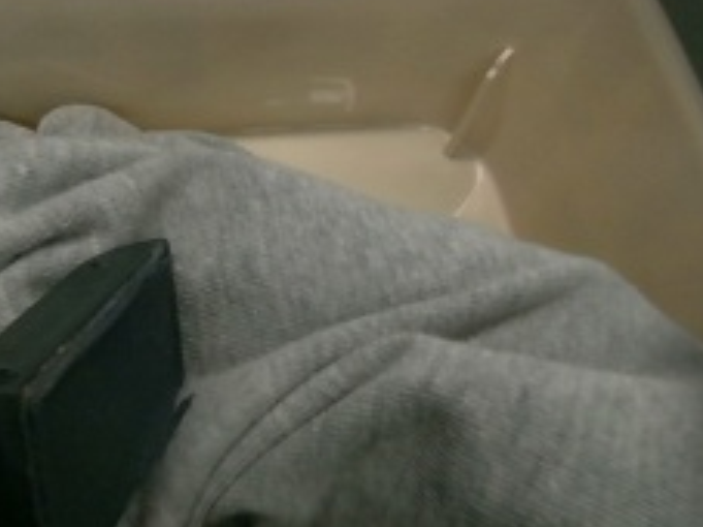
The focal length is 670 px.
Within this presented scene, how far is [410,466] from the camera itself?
0.282 ft

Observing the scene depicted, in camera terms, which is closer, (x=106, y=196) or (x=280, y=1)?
(x=106, y=196)

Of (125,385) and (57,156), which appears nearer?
(125,385)

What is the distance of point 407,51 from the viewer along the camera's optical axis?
16.5 centimetres

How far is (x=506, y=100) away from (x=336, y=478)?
0.117 m

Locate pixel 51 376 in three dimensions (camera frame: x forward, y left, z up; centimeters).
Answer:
(6.4, 2.8, -1.0)

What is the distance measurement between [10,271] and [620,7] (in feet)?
0.399

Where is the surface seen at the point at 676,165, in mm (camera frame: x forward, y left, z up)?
(125, -62, 19)

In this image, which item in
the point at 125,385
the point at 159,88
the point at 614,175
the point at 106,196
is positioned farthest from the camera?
the point at 159,88

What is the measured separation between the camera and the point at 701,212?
119mm

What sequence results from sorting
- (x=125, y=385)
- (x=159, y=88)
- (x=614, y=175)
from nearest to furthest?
(x=125, y=385) → (x=614, y=175) → (x=159, y=88)

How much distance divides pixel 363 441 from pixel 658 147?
0.279ft

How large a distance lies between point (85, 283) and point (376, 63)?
0.352 feet

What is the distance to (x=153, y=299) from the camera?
0.088 metres

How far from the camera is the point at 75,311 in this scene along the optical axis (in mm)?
75

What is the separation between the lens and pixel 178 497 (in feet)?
0.302

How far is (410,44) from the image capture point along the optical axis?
0.163m

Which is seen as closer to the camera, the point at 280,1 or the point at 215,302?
the point at 215,302

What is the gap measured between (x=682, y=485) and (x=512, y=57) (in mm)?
113

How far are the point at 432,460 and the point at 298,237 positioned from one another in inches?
1.46

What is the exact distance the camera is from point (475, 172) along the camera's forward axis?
19.2 centimetres

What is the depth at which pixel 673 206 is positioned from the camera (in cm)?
12.7

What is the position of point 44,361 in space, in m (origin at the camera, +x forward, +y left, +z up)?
(0.065, 0.029, -0.009)
